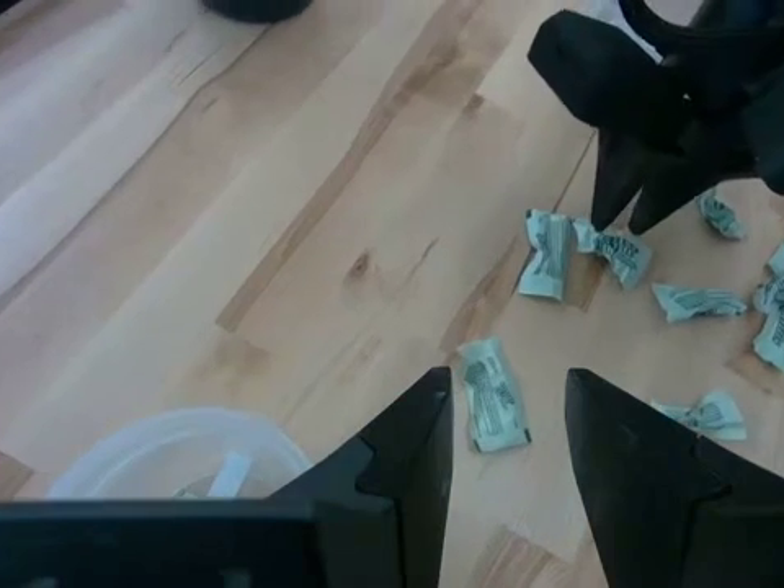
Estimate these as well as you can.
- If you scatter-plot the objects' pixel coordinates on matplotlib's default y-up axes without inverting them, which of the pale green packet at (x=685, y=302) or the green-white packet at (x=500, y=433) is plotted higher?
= the green-white packet
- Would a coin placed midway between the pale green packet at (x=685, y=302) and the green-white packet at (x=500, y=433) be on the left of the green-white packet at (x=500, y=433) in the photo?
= no
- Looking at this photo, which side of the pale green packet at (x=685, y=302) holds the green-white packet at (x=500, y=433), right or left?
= left
